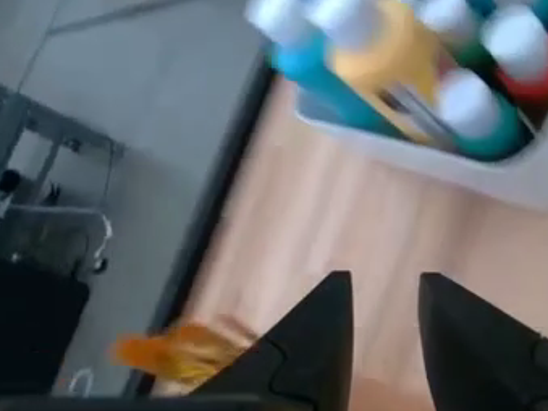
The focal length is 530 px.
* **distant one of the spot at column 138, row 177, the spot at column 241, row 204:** The spot at column 138, row 177.
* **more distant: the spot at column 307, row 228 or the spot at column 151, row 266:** The spot at column 151, row 266.
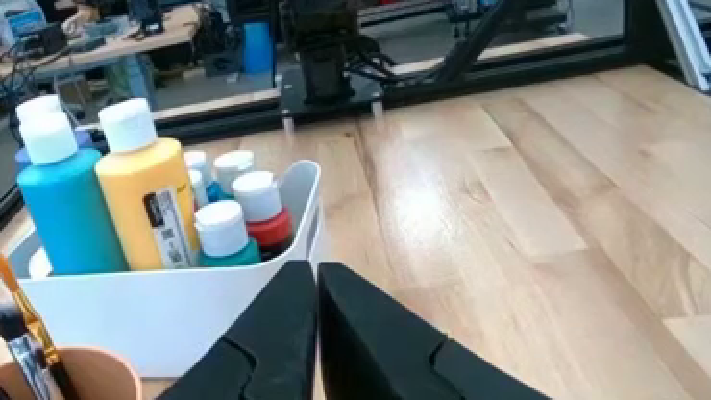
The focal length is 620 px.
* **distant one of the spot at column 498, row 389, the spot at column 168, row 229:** The spot at column 168, row 229.
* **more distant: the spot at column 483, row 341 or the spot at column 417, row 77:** The spot at column 417, row 77.
